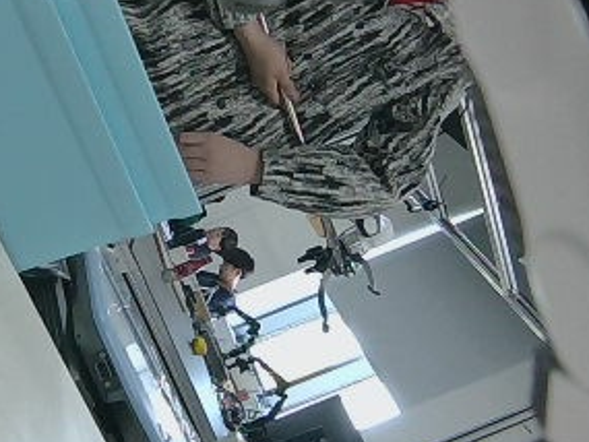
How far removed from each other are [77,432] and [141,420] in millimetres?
213

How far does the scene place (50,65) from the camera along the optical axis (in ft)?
1.71

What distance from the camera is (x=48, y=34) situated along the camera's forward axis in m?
0.52

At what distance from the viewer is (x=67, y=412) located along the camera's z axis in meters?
0.56

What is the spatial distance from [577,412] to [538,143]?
0.03 m

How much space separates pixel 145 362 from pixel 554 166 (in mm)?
861

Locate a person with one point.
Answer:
(323,102)

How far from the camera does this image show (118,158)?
1.817ft

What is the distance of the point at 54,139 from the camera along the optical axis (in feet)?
1.77

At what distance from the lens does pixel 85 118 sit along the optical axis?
0.54m

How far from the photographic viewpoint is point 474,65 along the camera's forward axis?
8.5cm

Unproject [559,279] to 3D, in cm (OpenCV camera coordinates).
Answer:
(2.3, 0.5, 8.8)

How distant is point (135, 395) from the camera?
77.2 cm

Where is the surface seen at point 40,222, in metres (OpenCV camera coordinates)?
(-0.153, 0.001, 0.562)

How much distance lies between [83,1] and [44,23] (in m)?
0.03
